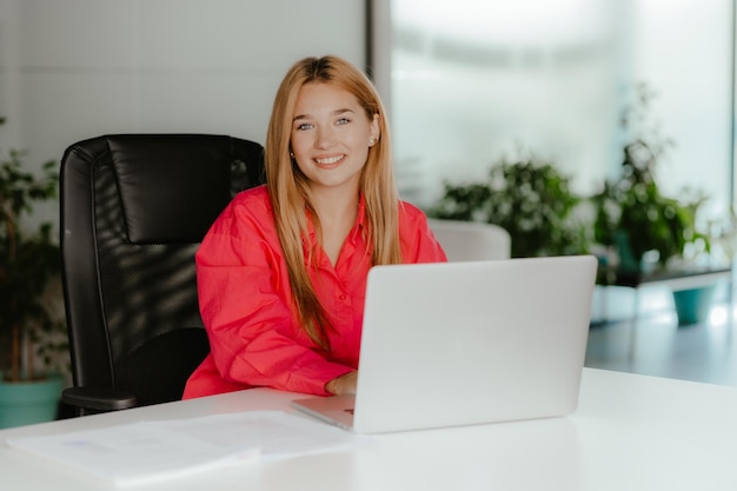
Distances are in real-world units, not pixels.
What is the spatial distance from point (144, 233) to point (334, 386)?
2.55 ft

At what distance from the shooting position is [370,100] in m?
2.47

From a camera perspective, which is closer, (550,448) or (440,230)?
(550,448)

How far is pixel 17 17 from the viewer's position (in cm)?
424

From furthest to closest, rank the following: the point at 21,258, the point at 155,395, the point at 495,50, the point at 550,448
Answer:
the point at 495,50 → the point at 21,258 → the point at 155,395 → the point at 550,448

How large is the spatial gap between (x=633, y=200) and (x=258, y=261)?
132 inches

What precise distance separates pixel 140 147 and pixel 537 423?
1.18 meters

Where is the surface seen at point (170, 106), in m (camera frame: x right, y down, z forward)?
(-0.76, -0.53, 4.46)

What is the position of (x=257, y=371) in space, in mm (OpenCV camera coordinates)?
(-193, 218, 2010)

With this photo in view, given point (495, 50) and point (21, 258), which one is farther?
point (495, 50)

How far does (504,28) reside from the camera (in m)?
5.11

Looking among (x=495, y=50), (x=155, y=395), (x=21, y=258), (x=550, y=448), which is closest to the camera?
(x=550, y=448)

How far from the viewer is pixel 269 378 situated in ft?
6.51

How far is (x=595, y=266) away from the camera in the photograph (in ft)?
5.57

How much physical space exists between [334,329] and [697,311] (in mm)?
3324

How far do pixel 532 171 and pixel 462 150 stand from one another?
343 mm

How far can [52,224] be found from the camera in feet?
14.1

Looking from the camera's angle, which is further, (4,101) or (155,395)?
(4,101)

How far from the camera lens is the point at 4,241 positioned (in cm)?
423

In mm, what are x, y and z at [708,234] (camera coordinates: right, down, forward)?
(1524, -48, 5211)

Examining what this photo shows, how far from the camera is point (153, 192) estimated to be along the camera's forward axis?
250 centimetres

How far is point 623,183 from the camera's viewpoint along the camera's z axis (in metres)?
5.27

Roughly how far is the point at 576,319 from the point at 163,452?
0.63 m
